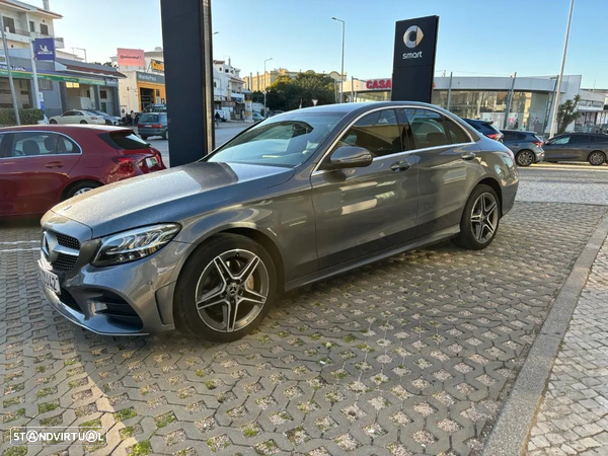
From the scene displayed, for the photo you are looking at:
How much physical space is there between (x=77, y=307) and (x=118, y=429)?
0.99 metres

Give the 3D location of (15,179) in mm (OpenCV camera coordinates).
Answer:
(-4195, -700, 6344)

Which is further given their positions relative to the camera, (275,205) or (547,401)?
(275,205)

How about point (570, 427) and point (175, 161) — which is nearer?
point (570, 427)

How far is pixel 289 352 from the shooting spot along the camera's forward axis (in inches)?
122

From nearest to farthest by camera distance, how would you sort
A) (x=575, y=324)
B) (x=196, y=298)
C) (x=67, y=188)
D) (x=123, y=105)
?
(x=196, y=298) → (x=575, y=324) → (x=67, y=188) → (x=123, y=105)

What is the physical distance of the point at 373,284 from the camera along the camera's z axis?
4285 mm

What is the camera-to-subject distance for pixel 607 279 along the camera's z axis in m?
4.50

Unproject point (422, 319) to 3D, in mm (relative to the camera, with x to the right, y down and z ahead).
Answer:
(963, 748, 3557)

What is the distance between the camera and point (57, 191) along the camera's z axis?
649 cm

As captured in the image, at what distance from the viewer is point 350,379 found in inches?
108

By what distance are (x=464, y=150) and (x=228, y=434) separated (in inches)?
154

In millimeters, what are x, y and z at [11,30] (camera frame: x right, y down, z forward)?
(-36250, -24439, 54062)

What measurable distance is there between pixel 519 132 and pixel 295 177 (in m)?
16.7

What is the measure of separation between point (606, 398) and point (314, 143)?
8.79 feet

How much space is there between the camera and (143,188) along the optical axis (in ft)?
11.1

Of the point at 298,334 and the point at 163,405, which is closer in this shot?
the point at 163,405

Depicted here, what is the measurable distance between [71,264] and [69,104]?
1979 inches

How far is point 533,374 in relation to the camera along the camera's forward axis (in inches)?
109

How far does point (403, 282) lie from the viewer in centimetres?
435

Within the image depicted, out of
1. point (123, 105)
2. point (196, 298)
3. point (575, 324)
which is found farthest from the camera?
point (123, 105)

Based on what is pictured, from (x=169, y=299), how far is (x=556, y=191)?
10.4 meters

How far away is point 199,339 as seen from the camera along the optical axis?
10.4 feet
